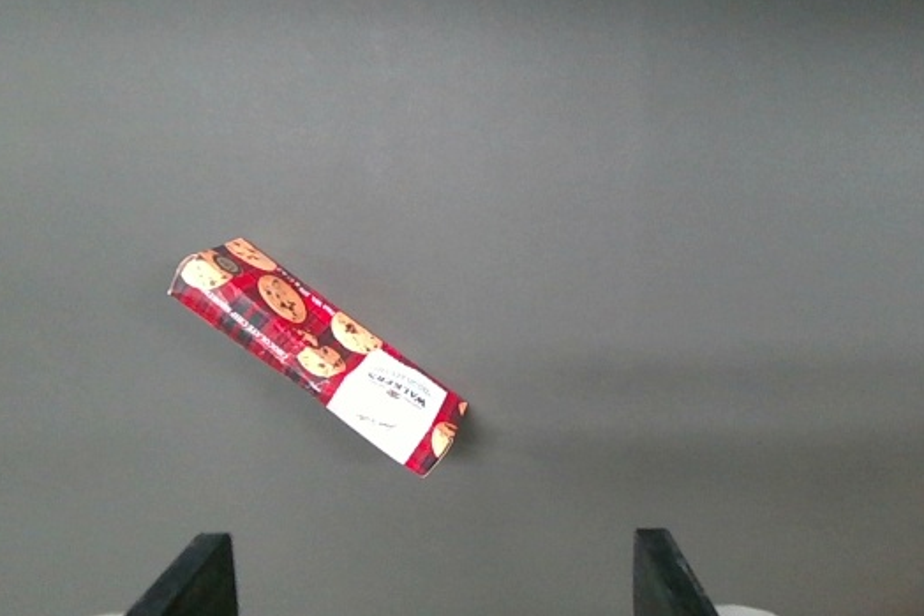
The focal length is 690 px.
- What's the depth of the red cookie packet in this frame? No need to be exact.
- 490 mm
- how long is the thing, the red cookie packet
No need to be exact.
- 231 mm
